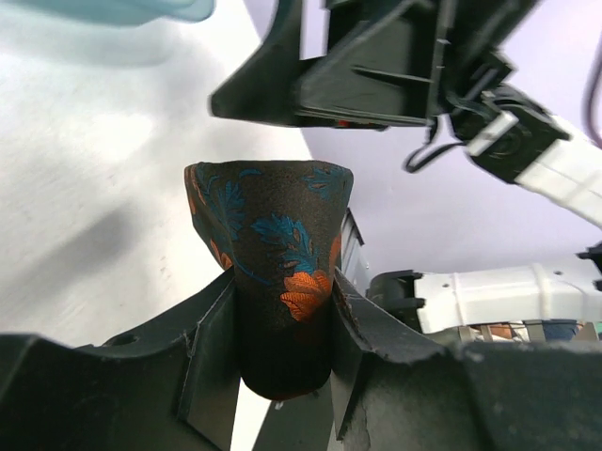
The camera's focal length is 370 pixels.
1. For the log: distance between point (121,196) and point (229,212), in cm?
21.9
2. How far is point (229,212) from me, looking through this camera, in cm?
11.4
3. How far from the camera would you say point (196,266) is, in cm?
34.9
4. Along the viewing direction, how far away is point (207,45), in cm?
46.6
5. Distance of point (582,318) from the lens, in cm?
38.9
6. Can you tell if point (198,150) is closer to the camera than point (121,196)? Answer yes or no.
no
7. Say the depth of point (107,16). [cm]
27.6
